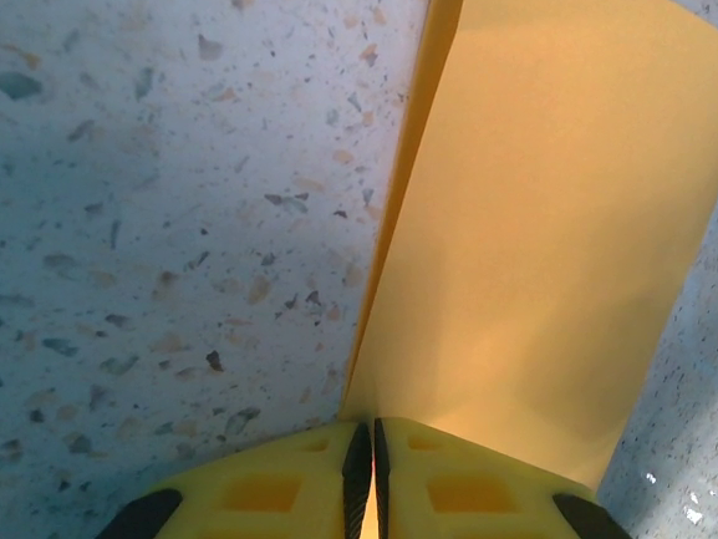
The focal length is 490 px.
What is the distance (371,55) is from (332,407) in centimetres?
5.9

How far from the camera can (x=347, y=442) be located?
0.259 feet

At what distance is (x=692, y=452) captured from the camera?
196 millimetres

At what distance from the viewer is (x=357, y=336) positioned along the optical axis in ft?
0.28

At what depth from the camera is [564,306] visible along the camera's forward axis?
11.8 centimetres

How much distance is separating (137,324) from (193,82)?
32 millimetres

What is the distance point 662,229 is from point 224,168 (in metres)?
0.12

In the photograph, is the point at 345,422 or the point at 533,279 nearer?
the point at 345,422

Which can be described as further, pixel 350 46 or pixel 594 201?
pixel 594 201

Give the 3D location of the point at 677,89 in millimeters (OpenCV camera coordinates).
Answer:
(77, -44, 116)

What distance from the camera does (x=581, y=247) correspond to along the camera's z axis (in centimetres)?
11.4

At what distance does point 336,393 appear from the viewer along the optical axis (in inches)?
3.41

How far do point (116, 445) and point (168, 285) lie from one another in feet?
0.08

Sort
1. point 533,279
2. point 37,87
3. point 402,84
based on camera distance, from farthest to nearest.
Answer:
point 533,279 > point 402,84 > point 37,87

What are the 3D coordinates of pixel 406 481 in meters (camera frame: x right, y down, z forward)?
(0.006, 0.029, 0.066)

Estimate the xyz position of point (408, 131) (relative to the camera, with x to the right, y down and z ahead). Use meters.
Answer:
(0.008, -0.023, 0.079)

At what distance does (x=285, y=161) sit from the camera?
69 mm

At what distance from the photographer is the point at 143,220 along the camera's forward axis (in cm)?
6.1

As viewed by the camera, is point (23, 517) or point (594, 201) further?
point (594, 201)

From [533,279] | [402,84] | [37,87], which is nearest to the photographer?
[37,87]

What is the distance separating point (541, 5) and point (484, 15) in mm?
14

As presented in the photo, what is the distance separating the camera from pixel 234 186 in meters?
0.07
